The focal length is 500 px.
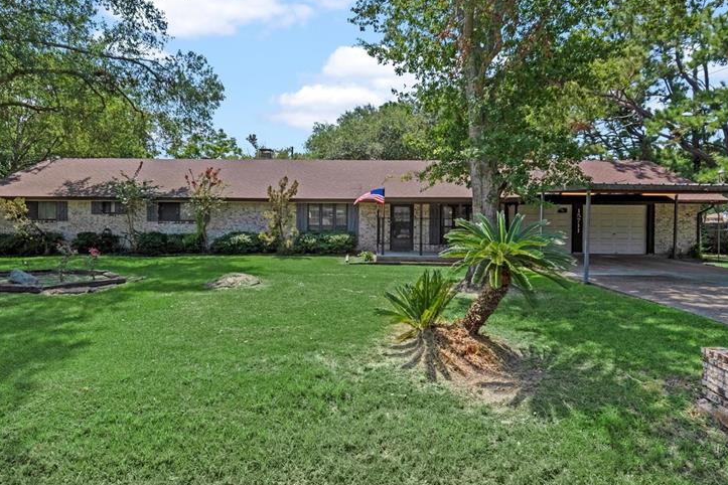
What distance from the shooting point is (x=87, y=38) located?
1408 centimetres

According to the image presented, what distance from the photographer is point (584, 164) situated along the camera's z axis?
21414 mm

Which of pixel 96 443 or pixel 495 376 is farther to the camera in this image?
pixel 495 376

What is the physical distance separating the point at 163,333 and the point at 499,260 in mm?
4863

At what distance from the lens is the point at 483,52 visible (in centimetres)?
1112

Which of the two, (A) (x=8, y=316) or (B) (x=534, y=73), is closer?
(A) (x=8, y=316)

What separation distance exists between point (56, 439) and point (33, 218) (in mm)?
19520

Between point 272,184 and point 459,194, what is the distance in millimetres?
7910

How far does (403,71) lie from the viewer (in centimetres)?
1262

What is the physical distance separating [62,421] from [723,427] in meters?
6.09

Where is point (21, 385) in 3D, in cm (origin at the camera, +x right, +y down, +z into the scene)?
(-366, 153, 529)

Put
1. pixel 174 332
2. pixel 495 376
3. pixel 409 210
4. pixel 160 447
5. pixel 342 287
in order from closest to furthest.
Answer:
1. pixel 160 447
2. pixel 495 376
3. pixel 174 332
4. pixel 342 287
5. pixel 409 210

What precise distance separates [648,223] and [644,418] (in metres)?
17.4

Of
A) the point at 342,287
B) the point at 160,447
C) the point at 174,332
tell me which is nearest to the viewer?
the point at 160,447

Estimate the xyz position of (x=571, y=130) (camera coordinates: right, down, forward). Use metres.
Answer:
(6.33, -3.45, 15.24)

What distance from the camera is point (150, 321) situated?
26.2ft

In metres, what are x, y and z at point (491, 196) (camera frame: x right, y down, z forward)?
(2.92, -1.07, 11.42)

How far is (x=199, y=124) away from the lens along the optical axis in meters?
16.6

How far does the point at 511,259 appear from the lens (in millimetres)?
5962

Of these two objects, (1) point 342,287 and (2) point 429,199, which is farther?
(2) point 429,199

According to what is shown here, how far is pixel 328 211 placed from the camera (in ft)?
67.3

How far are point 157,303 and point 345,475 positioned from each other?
661cm

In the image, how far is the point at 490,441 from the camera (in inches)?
177
